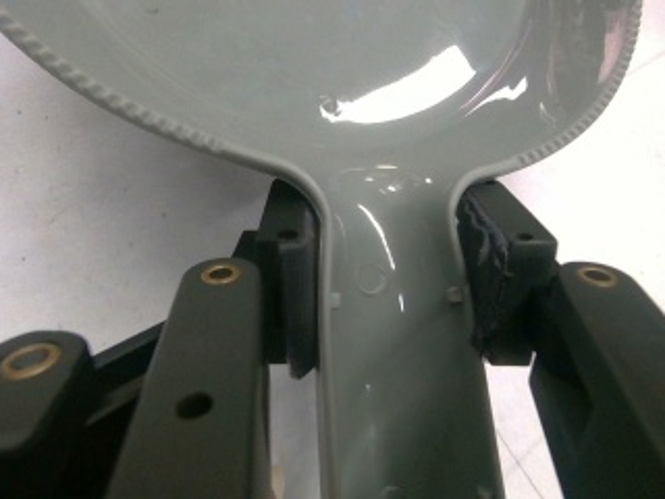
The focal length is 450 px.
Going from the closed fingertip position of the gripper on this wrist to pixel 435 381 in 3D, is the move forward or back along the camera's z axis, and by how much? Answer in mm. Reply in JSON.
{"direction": "back", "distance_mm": 23}

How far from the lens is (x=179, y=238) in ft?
0.462

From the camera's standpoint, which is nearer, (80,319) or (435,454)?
(435,454)

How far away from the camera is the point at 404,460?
3.10 inches

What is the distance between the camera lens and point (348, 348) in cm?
8.7

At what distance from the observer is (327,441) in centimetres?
8.1

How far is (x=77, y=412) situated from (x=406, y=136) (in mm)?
94

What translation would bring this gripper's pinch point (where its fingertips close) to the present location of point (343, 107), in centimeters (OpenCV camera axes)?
(-0.7, -3.3, 1.2)

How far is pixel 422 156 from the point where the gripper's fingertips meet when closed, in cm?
2.2

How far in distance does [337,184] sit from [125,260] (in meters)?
0.073

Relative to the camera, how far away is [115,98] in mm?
82

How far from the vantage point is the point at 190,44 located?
109mm

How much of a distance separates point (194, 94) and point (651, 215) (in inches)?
7.82

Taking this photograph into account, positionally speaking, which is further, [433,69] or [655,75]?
[655,75]

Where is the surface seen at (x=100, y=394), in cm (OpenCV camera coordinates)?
(-3.4, 2.2, 6.9)

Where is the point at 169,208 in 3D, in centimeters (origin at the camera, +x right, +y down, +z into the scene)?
(-5.1, -1.3, 14.3)

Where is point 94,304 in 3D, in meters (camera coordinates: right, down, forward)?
(-0.066, 0.015, 0.129)

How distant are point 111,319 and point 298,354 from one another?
7.1 cm

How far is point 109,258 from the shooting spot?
0.134 meters

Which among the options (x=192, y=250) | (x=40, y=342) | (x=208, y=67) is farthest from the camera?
(x=192, y=250)

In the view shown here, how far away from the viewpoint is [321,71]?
0.119 m

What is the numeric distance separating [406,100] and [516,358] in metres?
0.074

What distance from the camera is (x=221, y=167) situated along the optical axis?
152mm

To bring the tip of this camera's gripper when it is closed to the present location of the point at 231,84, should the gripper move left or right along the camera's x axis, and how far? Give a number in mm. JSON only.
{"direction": "left", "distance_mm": 34}

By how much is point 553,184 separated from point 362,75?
0.109 m

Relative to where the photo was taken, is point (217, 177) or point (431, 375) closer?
point (431, 375)

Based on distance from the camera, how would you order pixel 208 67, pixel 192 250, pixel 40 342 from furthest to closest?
pixel 192 250 > pixel 208 67 > pixel 40 342
